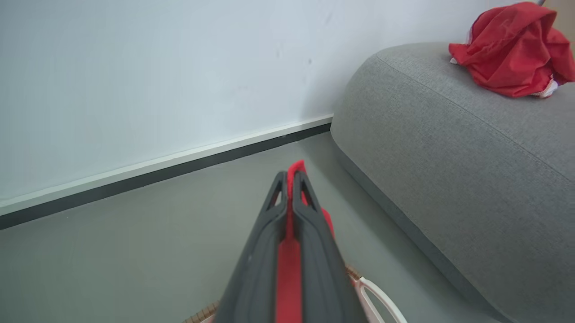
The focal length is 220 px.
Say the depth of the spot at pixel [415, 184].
From the lens, the spot at pixel [415, 184] is about 40 centimeters away.
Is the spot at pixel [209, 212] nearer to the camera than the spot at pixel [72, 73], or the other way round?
The spot at pixel [72, 73] and the spot at pixel [209, 212] differ in depth, and the closer of them is the spot at pixel [72, 73].
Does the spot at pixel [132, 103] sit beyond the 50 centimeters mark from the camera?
No.
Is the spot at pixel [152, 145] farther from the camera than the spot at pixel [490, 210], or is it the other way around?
Out of the spot at pixel [152, 145] and the spot at pixel [490, 210], the one further from the camera is the spot at pixel [152, 145].
